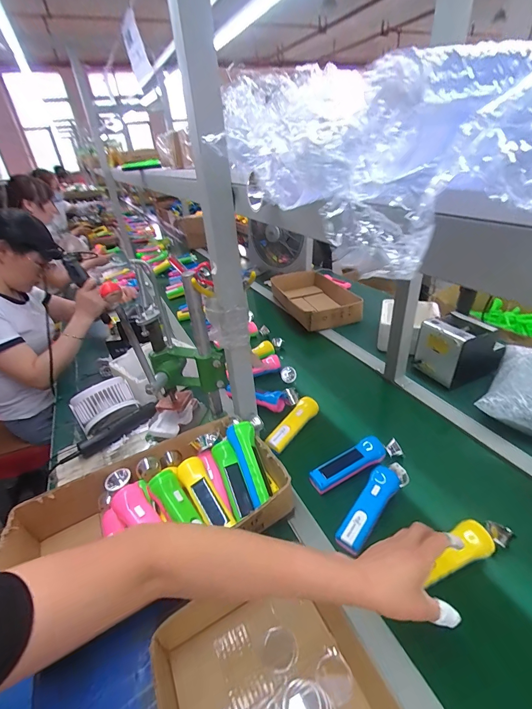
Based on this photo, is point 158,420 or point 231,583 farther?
point 158,420

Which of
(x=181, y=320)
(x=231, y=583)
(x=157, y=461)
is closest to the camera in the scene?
(x=231, y=583)

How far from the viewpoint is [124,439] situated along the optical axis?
776mm

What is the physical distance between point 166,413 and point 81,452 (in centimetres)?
19.7

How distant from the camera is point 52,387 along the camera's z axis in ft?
3.322

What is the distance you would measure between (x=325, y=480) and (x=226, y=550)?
328mm

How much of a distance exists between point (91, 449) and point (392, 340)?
779 mm

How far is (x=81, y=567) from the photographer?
0.272 m

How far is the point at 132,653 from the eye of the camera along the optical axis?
0.444 meters

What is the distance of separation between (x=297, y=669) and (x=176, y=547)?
263 mm

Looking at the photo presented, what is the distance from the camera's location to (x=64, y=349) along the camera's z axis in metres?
1.017

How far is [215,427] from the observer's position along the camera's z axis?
67.5cm

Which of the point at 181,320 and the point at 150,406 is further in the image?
the point at 181,320

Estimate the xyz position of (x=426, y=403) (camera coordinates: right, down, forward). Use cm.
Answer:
(40.4, 12.3, 82.7)

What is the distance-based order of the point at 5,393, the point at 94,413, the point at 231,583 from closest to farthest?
the point at 231,583
the point at 94,413
the point at 5,393

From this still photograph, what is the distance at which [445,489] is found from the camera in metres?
0.743

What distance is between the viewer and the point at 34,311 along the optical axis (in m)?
1.094

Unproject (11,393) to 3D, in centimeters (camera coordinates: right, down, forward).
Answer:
(-79.4, 12.3, 102.8)

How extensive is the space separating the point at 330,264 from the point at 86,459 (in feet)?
4.948

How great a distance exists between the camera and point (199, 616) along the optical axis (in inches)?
18.07

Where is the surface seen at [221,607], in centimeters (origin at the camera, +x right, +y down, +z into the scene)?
(-6.3, 36.0, 46.9)

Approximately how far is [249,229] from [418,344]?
123.3 cm

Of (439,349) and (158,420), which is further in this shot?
(439,349)
